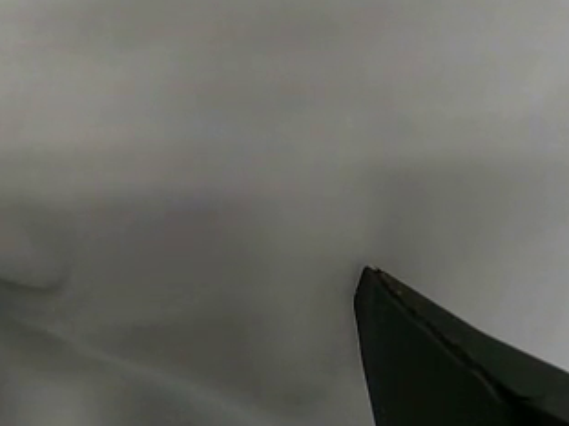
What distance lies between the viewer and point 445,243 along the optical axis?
0.153 metres

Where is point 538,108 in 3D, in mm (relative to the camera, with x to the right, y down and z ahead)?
(49, -21, 147)

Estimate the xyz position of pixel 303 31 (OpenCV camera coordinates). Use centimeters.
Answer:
(0.3, -3.4, 13.6)

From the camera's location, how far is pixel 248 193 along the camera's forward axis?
0.471 ft

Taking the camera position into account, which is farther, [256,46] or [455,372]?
[256,46]

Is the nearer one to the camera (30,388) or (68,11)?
(68,11)

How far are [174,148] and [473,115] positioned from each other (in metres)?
0.059

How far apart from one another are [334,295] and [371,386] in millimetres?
20

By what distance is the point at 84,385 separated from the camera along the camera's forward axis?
15.1 centimetres

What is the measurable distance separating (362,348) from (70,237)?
6.5cm

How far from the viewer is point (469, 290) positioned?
0.516 ft

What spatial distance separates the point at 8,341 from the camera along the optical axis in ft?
0.477

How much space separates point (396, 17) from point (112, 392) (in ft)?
0.318

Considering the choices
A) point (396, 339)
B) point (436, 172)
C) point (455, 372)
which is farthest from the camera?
point (436, 172)

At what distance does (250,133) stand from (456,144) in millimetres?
41

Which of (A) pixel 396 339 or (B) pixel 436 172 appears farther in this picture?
(B) pixel 436 172

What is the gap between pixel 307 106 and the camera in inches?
5.51

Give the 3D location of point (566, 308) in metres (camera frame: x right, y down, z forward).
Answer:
(0.060, 0.021, 0.162)

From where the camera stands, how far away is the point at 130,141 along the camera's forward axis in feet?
0.448

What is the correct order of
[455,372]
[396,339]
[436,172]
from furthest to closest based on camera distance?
[436,172] → [396,339] → [455,372]

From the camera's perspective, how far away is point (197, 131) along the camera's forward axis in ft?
0.453

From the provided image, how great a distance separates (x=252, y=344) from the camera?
0.154 m

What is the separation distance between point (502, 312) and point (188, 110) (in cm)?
8.0
